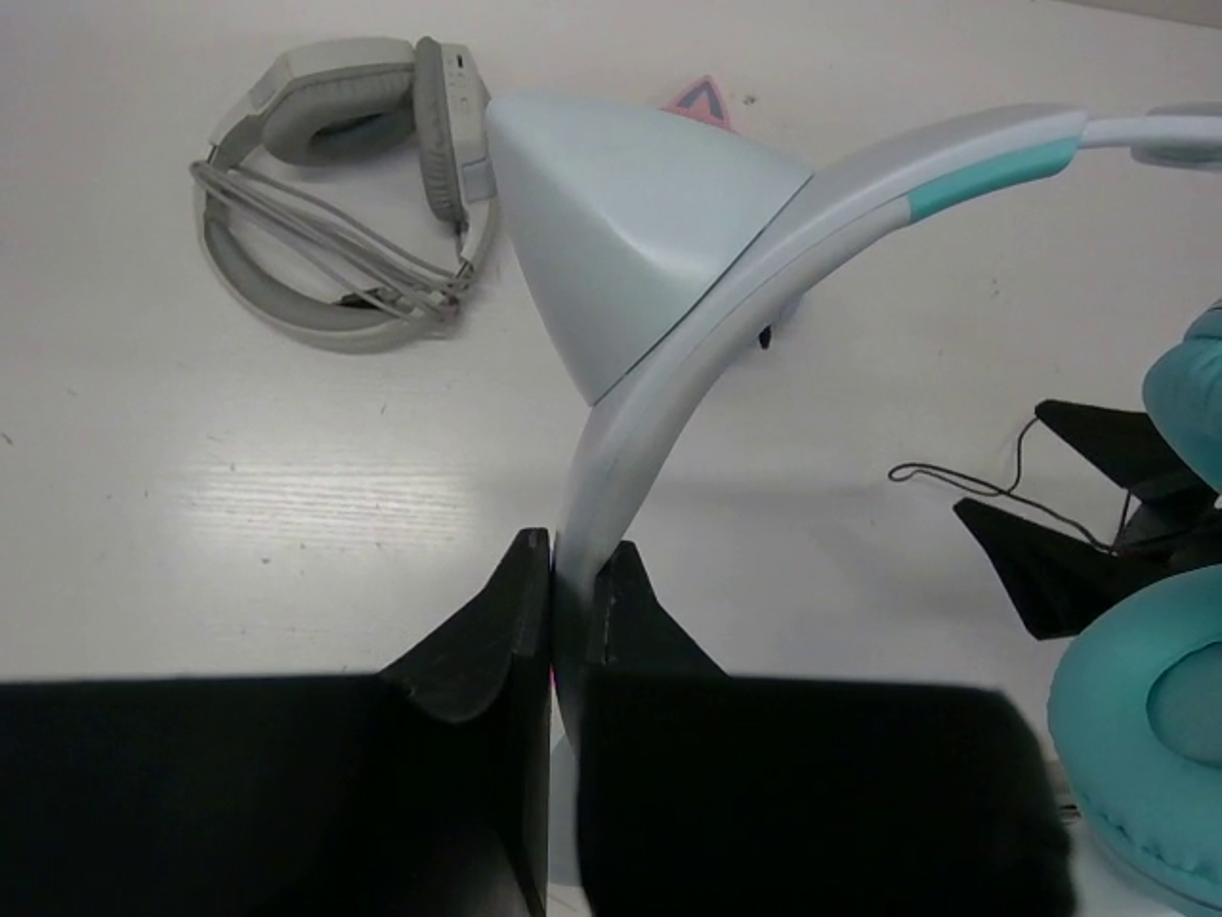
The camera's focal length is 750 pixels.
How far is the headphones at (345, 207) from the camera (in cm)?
46.8
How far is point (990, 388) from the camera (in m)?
0.646
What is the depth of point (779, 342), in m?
0.610
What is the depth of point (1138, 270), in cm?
69.3
